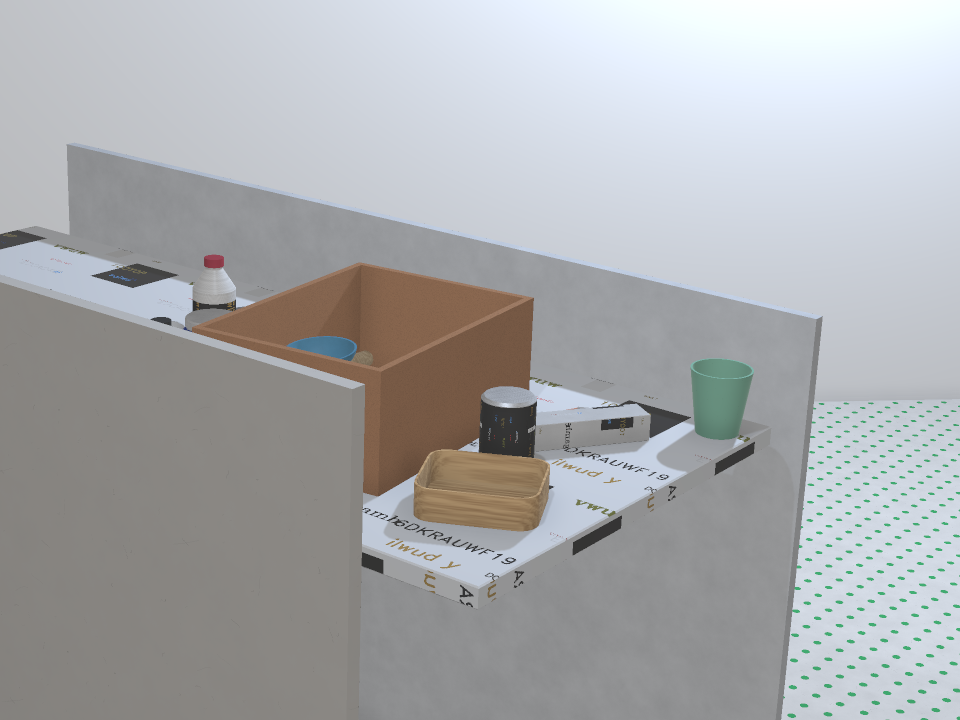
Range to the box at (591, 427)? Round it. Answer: about 2.6m
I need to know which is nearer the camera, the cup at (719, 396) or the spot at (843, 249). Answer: the cup at (719, 396)
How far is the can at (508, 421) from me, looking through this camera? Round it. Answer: about 2.4m
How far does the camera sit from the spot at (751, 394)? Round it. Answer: about 2.8m
